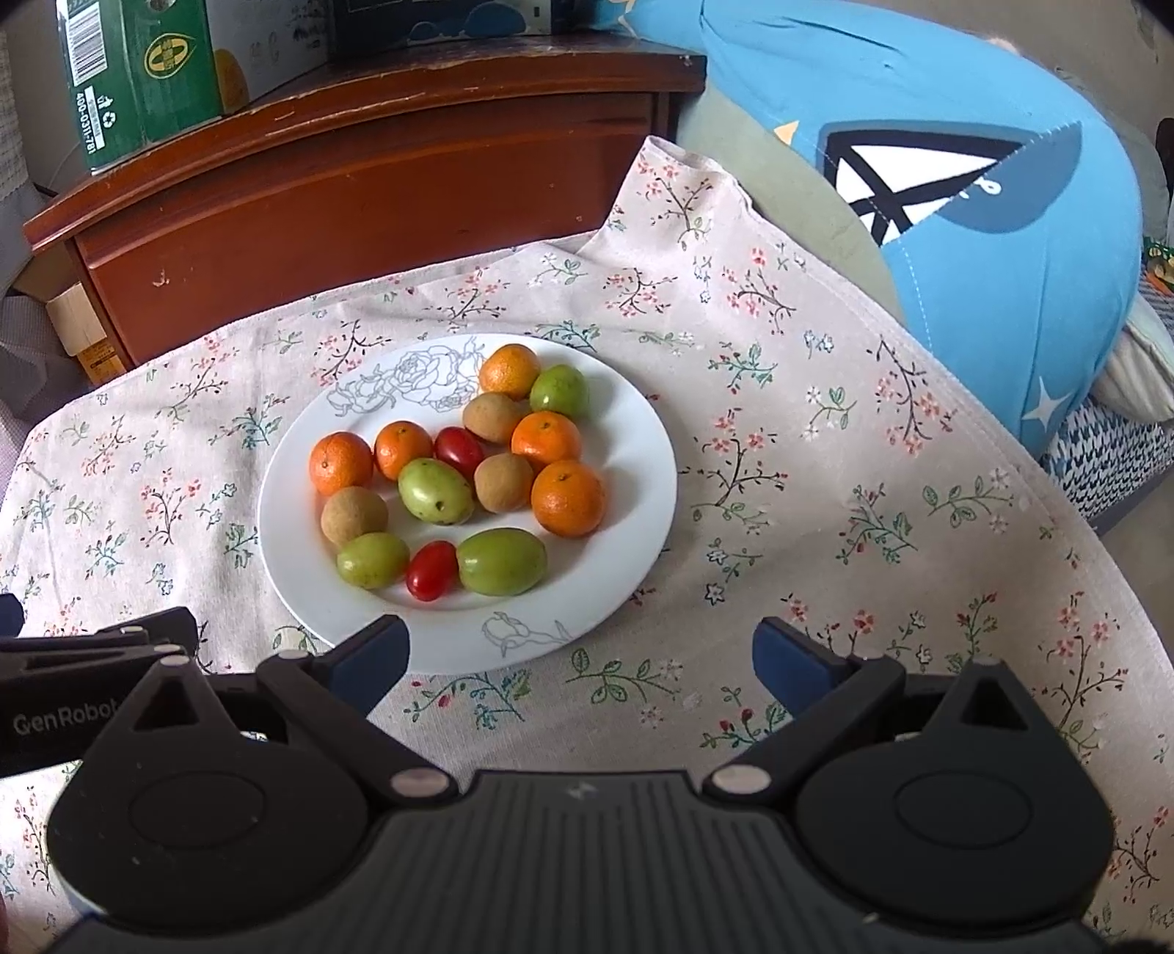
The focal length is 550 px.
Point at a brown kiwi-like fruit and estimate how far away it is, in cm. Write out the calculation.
Position in the image: (491, 415)
Edge pixels: (479, 437), (505, 394)
Size in pixels = sqrt((505 - 479)^2 + (437 - 394)^2) = 50 px
Real size ≈ 2.5 cm
Distance from the camera = focal length * real size / size in pixels = 550 * 2.5 / 50 = 27.5 cm
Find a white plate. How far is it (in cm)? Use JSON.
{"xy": [425, 382], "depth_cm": 30.4}
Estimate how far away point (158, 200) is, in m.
0.24
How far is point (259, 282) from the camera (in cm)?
33.0
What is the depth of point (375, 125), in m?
0.27
